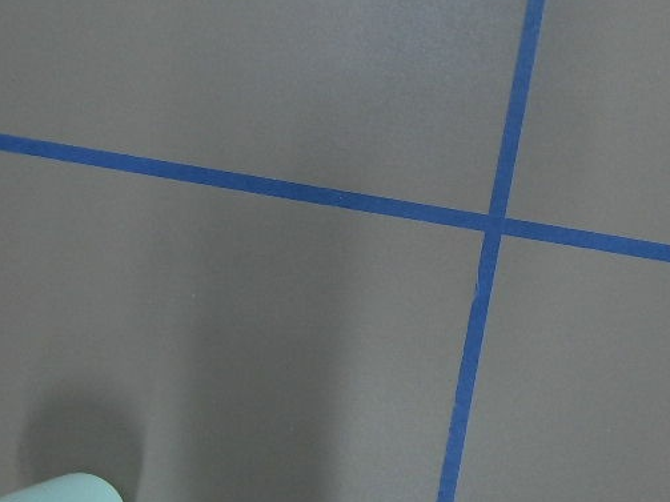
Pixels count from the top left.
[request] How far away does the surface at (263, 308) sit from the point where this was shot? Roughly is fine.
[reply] Along the camera's viewing axis, the surface at (263, 308) is 37 cm out.
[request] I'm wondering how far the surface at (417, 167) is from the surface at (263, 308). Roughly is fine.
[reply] The 3D distance between the surface at (263, 308) and the surface at (417, 167) comes to 13 cm.
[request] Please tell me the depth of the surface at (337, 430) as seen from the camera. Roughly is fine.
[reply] The image puts the surface at (337, 430) at a depth of 36 cm.
